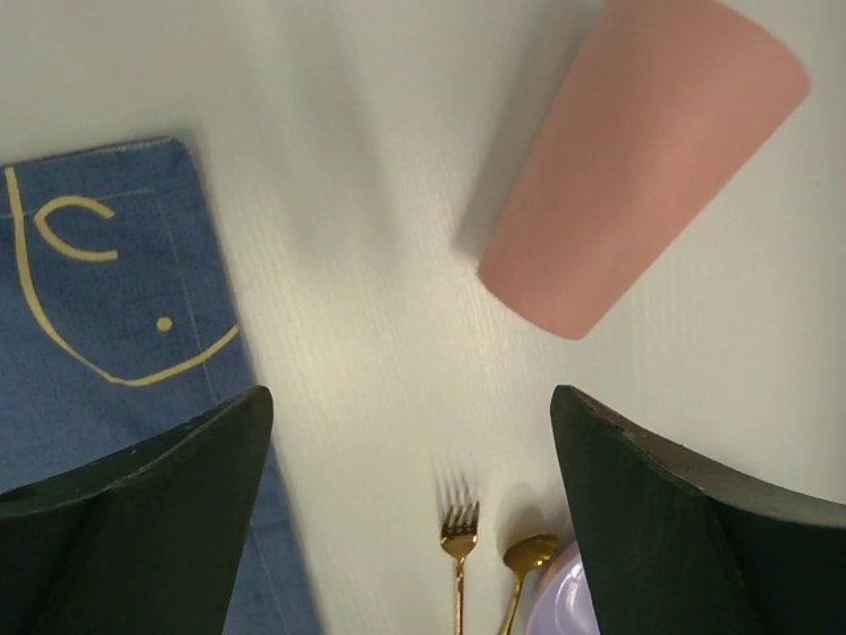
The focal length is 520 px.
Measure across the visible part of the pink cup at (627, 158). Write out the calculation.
Physical span ~ 7.4 cm
Opposite edges: (557, 93), (692, 218)
Span in the image = sqrt((692 - 557)**2 + (218 - 93)**2) = 184 px
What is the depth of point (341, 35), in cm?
22.6
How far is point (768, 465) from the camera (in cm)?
34.8
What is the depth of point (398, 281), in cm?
26.7
